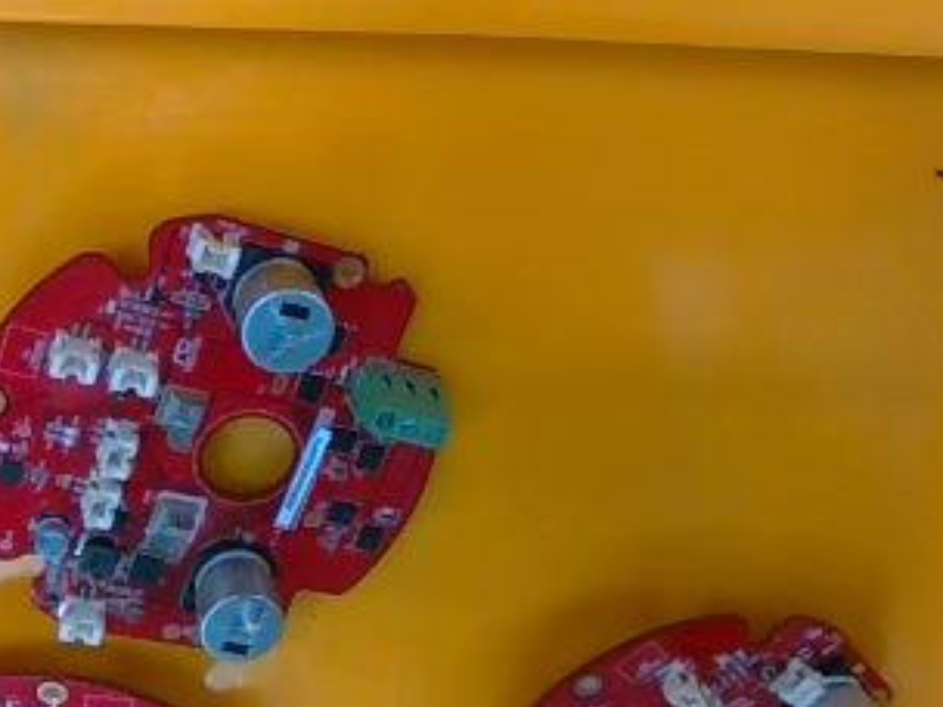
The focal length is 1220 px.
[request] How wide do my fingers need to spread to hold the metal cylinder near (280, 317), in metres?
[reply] 0.016 m
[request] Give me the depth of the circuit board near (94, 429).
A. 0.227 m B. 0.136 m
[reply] A
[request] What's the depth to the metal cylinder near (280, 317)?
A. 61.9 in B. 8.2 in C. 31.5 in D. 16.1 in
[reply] B
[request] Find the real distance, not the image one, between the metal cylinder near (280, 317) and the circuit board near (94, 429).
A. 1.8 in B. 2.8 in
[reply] A
